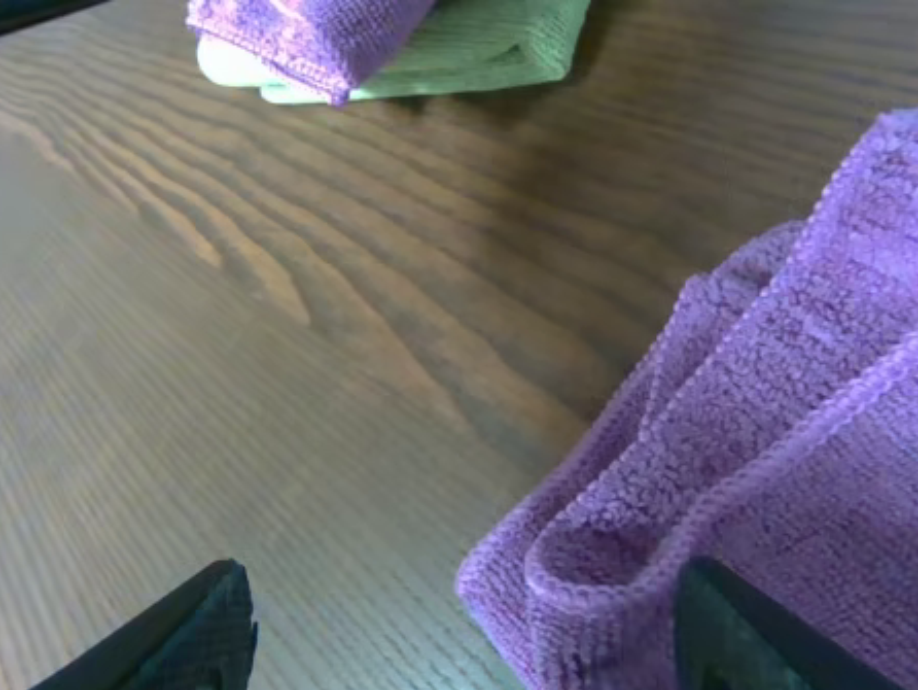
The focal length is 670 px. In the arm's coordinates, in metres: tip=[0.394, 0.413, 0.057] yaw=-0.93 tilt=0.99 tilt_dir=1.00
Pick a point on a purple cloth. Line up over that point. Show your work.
Purple cloth: at (851, 439)
Where the gripper would land: (531, 632)
Offset right in the image ≈ 0.057 m
Offset up in the image ≈ 0.028 m
Image right, in the arm's axes = (cos(yaw), sin(yaw)) = (cos(-0.93), sin(-0.93)) = (0.598, -0.802)
Image up, in the arm's axes = (-sin(yaw), cos(yaw)) = (0.802, 0.598)
Move = offset right · image right + offset up · image up = 0.057 · (0.598, -0.802) + 0.028 · (0.802, 0.598) = (0.057, -0.029) m
Goal = tip + move = (0.394, 0.413) + (0.057, -0.029) = (0.451, 0.384) m
Length of the move = √(0.057² + (-0.029)²) = 0.064 m
Already lined up (within 0.02 m)? 0.064 ≥ 0.02, so no
